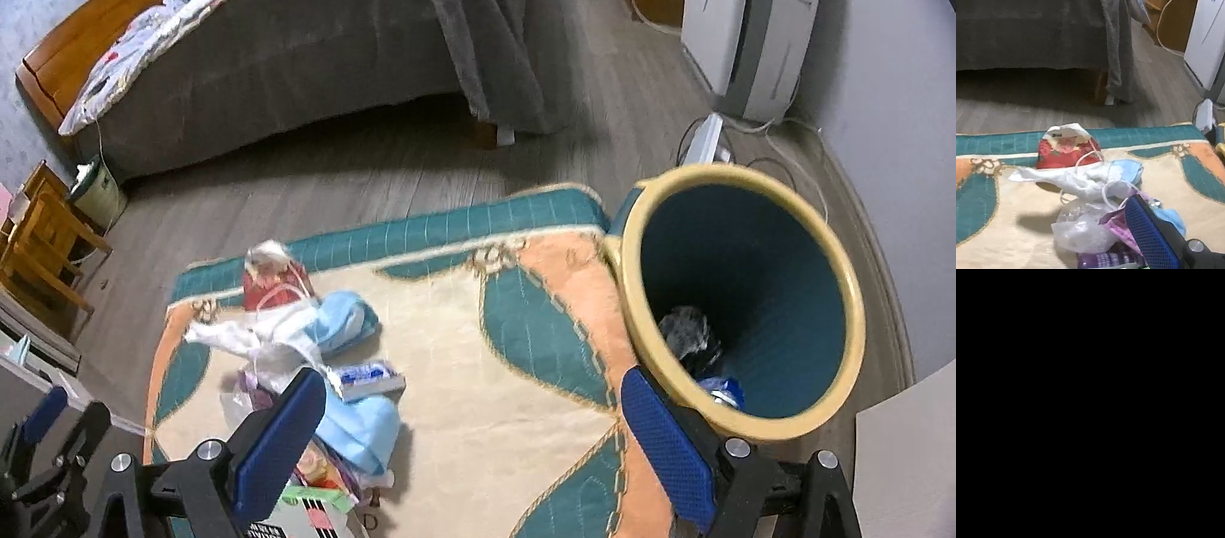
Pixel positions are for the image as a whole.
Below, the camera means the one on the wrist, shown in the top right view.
The red pouch at column 1063, row 149 is how far from the camera?
Answer: 12.4 inches
Report the point-to-point distance between the red pouch at column 1063, row 149 and the rug at column 998, row 262.
Answer: 6.8 inches
Is the camera more than 30 inches away from point column 1159, row 37? (yes/no)
Answer: yes
How far is it from point column 1185, row 167 over to point column 1159, row 37?
Answer: 54.8 inches
Verify: point column 1133, row 106 has smaller depth from the camera than point column 962, row 54. (yes/no)
Answer: no
The rug at column 998, row 262 and point column 985, row 153: which is further from the camera?
Answer: point column 985, row 153
What's the as-the-crow-flies distance from point column 985, row 153 to point column 1133, row 106?
Answer: 27.0 inches
